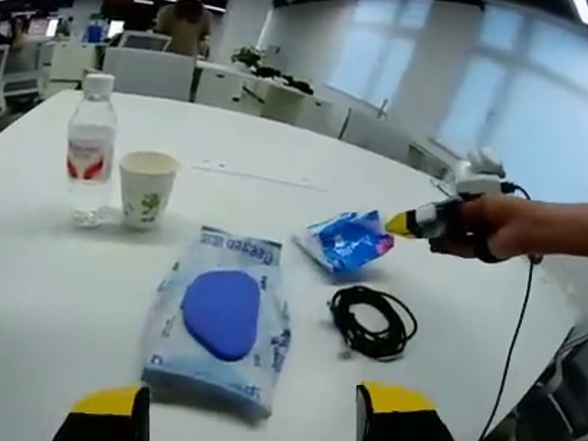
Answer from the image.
Suppose the paper cup is pushed on its right side, camera view. Does it slide toward the small blue packet at column 348, row 240? Answer: No
If x runs from the photo's left edge rightward, is the thin pen-like strip's x minus the paper cup's x positive? Answer: Yes
In a mirror-image copy of this photo, is the small blue packet at column 348, row 240 to the right or left of the thin pen-like strip? Answer: Left
Would the thin pen-like strip lead if the thin pen-like strip and the paper cup got reeled in toward the camera together? Answer: No
